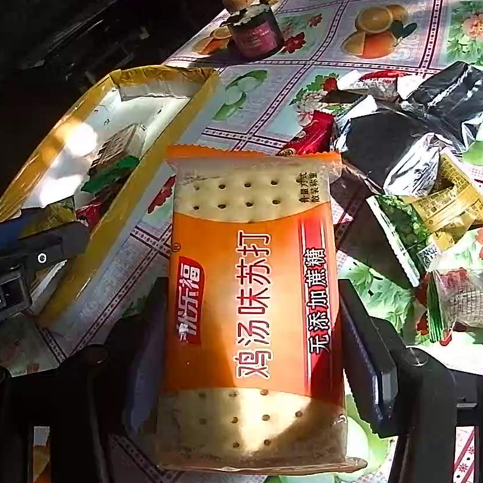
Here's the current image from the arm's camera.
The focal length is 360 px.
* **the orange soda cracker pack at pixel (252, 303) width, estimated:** 5.1 cm
